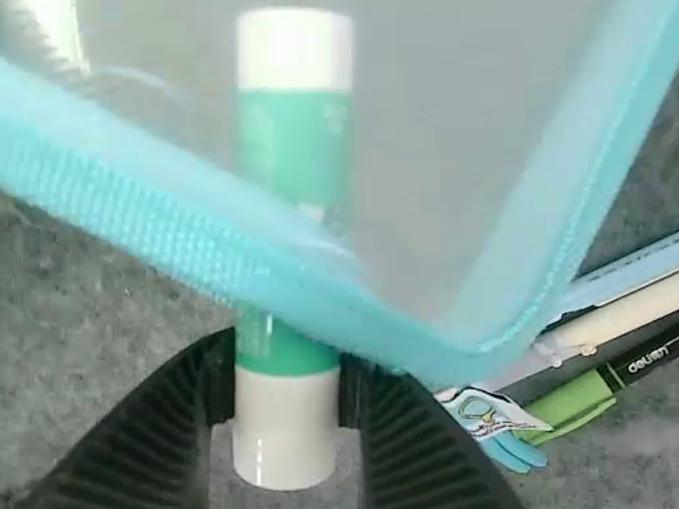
[INFO] the see-thru pouch @ <473, 110> depth from viewpoint (inches): 7.7
[INFO] nearer to lens (the glue stick @ <285, 429> / the grey felt tabletop @ <48, 348>): glue stick
[INFO] range to the spot at <369, 253> (inches): 8.1
[INFO] the spot at <466, 204> depth (from camera) (inches): 8.1
[INFO] the spot at <201, 12> z-depth (inches): 7.1
[INFO] depth at the spot at <414, 37> (inches): 7.3
[INFO] the spot at <474, 246> distance from viewpoint (inches): 8.3
